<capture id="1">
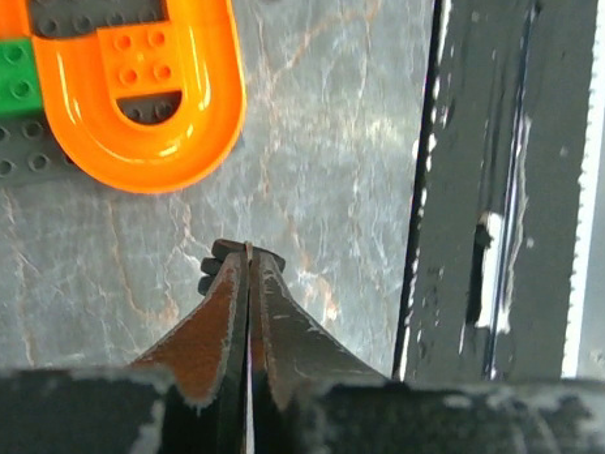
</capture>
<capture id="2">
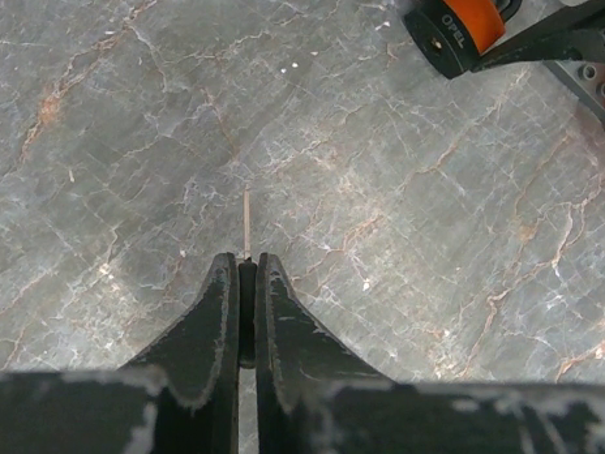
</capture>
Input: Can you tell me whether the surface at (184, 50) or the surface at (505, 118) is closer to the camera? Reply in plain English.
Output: Looks like the surface at (184, 50).
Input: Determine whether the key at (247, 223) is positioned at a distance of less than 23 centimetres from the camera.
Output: No.
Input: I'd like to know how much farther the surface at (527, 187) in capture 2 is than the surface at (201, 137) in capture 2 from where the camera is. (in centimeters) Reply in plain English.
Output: That's about 5.1 centimetres.
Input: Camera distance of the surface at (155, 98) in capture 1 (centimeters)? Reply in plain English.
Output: The surface at (155, 98) in capture 1 sits about 26.9 centimetres away.
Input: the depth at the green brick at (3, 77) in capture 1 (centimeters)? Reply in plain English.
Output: It's about 23.7 centimetres away.
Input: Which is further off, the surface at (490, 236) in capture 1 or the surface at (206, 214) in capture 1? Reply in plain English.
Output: It's the surface at (490, 236) in capture 1.
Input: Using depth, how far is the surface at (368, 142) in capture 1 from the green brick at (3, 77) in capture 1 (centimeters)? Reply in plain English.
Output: About 19.6 centimetres, straight-line.
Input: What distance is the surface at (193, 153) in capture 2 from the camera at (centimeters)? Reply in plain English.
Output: Estimated at 30.3 centimetres.
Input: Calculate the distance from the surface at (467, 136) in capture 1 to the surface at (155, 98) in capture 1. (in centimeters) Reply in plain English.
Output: Around 19.2 centimetres.
